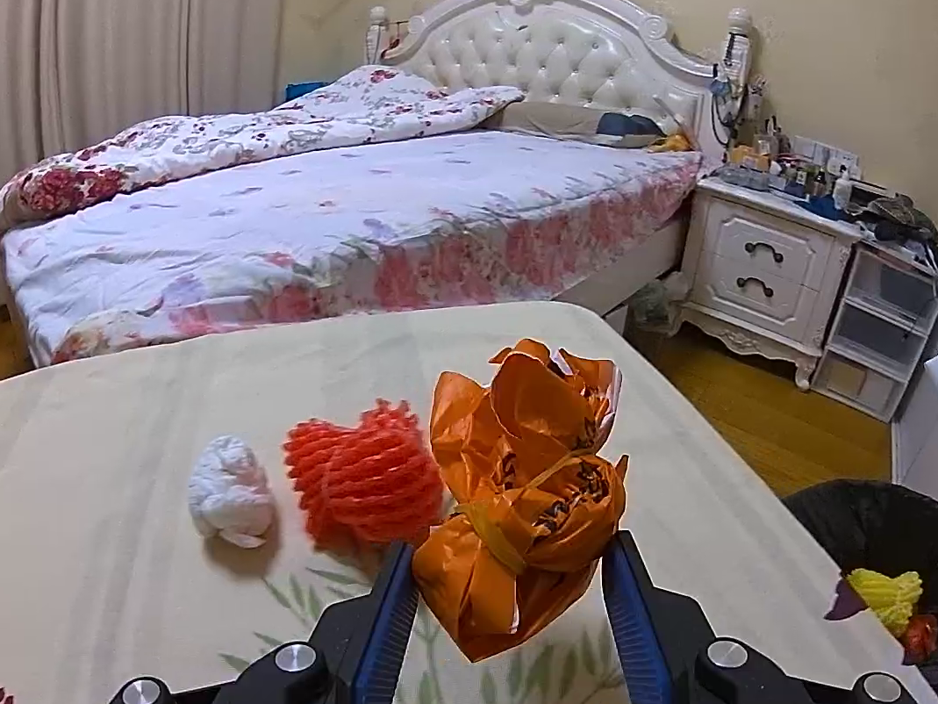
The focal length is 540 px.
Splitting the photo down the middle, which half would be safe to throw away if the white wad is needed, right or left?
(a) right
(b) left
a
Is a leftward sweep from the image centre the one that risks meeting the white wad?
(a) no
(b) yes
b
